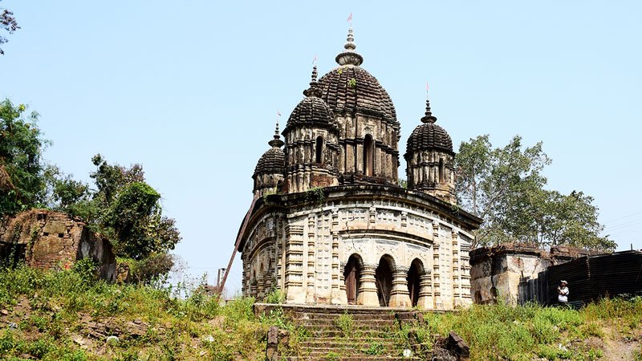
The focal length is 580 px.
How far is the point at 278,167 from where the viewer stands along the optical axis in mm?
30297

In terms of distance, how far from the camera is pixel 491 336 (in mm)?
13680

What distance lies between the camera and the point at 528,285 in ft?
67.6

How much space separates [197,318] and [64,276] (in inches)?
142

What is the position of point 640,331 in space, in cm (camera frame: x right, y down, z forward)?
(768, 363, 1403)

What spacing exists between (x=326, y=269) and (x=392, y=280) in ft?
8.20

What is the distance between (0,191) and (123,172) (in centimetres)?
1622

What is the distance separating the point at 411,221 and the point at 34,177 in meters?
13.4

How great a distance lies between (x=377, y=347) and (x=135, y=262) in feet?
58.3

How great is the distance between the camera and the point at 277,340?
40.1ft

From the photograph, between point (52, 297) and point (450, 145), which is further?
point (450, 145)

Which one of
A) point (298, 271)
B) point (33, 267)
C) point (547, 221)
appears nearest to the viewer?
point (33, 267)

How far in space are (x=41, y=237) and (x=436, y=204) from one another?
12994 mm

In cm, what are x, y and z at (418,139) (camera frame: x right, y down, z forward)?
(429, -182, 2569)

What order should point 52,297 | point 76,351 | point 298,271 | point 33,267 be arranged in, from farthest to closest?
point 298,271
point 33,267
point 52,297
point 76,351

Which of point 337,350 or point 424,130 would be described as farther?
point 424,130

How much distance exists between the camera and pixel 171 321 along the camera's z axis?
13.1m

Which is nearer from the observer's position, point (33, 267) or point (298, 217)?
point (33, 267)

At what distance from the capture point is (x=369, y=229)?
19.8 metres

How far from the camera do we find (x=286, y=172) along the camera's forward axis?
2152 centimetres

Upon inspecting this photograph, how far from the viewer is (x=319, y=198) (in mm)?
19625

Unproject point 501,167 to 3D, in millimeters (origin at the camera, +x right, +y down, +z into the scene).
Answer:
(10991, -804, 35469)

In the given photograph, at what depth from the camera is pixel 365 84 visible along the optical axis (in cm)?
2494
